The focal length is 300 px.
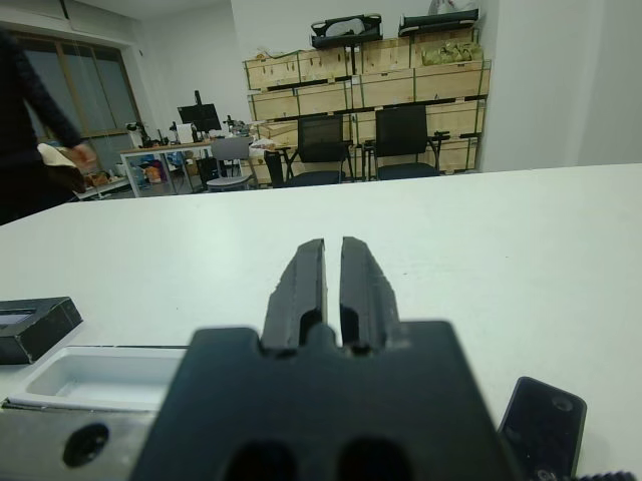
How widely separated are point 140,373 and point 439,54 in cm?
350.7

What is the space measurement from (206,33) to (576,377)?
208.79 inches

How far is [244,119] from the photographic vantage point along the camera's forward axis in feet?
14.149

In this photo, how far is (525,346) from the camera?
0.607ft

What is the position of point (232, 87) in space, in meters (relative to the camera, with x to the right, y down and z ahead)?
(-1.403, -2.404, 4.207)

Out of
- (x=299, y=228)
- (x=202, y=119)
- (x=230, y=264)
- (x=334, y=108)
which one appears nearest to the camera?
(x=230, y=264)

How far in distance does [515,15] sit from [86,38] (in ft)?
16.879

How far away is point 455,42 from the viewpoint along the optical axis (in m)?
2.754

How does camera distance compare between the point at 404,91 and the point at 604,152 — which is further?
the point at 404,91

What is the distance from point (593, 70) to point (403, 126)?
1328 mm

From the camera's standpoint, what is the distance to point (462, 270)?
0.274 m

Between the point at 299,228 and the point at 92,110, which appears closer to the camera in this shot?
the point at 299,228

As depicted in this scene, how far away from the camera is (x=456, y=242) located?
1.079 feet

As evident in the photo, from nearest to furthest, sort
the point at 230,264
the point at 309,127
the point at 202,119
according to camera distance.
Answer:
the point at 230,264
the point at 309,127
the point at 202,119

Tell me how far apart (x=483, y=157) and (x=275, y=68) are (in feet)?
7.983

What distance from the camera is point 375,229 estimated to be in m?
0.385

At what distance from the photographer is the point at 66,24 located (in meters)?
3.601

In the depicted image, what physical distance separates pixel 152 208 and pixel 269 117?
3.367 metres

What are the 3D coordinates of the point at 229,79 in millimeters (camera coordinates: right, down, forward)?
(-1438, -2504, 4182)

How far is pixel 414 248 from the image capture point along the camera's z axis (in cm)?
32.6

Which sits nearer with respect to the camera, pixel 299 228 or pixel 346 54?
pixel 299 228

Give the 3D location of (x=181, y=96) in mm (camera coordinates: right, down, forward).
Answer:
(-2250, -2407, 4441)

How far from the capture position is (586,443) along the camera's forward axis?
12.9 centimetres
